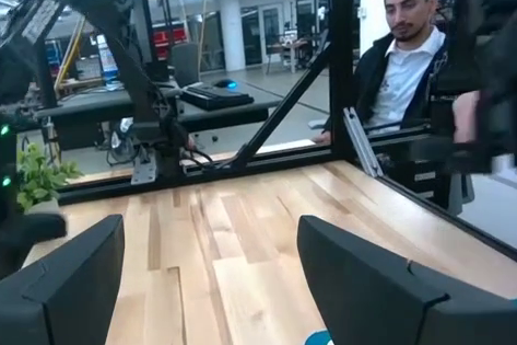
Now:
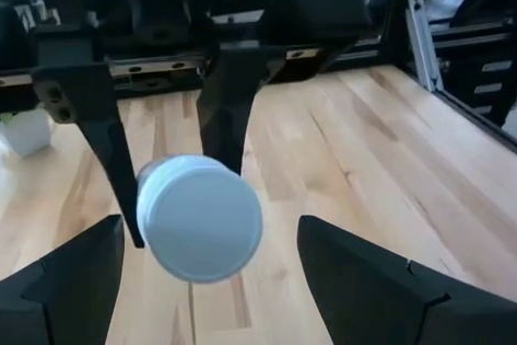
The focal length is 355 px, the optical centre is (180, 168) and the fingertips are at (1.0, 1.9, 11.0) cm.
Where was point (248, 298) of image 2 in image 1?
[232, 334]
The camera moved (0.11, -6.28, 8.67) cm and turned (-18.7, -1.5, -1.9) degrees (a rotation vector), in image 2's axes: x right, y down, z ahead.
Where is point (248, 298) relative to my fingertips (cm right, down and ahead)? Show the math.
Same point in image 1: (232, 334)
Lens distortion: small
With the camera's turn undone = (232, 334) rotated by (18.7, 1.5, 1.9) degrees = (233, 210)
Parallax in y = 210 - 298 = -88 px
Pixels from centre = 210 - 168 = 42 px
Depth = (focal length * move down - pixels from centre * move ahead) / parallax = (355 * (-6.28) - 42 * 8.67) / (-88) = (-2229.4 - 364.14) / (-88) = -2593.54 / (-88) = 29.5 cm
Right of the camera = (x - centre x) * depth / focal length = (248 - 180) * 29.5 / 355 = 5.7 cm
Down from the camera = (y - centre y) * depth / focal length = (298 - 168) * 29.5 / 355 = 10.8 cm
Offset = (right, down, depth) - fingertips = (5.7, 10.8, 29.5) - (1.0, 1.9, 11.0) = (4.7, 8.9, 18.5) cm
Would the fingertips close on that exact spot? no
